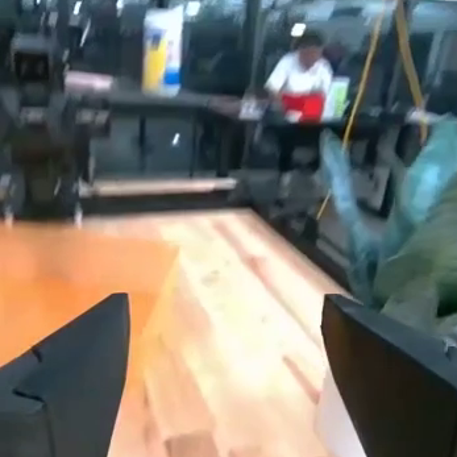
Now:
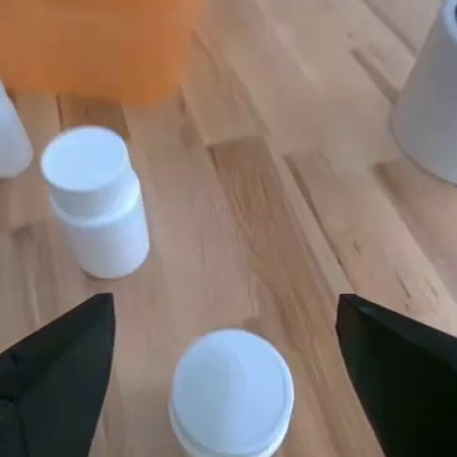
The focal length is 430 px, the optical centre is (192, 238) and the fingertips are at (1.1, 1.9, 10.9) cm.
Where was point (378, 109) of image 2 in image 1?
[305, 410]
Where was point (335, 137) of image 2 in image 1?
[272, 434]
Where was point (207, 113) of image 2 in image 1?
[166, 409]
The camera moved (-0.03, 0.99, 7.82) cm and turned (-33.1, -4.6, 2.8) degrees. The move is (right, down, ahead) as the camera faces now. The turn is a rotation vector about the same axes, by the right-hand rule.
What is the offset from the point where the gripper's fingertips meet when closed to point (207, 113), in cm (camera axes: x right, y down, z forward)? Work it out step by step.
In image 1: (166, 409)
Lens distortion: small
With the camera's turn undone = (166, 409) rotated by (33.1, 4.6, -2.8) degrees = (204, 151)
Disparity in y = 151 - 113 = 38 px
Pixels from centre = 151 - 238 = -87 px
Depth = (focal length * move down - pixels from centre * move ahead) / disparity = (430 * 0.99 - (-87) * 7.82) / 38 = (425.7 - (-680.34)) / 38 = 1106.04 / 38 = 29.1 cm
Right of the camera = (x - centre x) * depth / focal length = (207 - 192) * 29.1 / 430 = 1.0 cm
Down from the camera = (y - centre y) * depth / focal length = (113 - 238) * 29.1 / 430 = -8.5 cm
From the fingertips = (right, down, depth) - fingertips = (1.0, -8.5, 29.1) - (1.1, 1.9, 10.9) = (-0.1, -10.4, 18.2) cm
Would the fingertips close on that exact spot? no
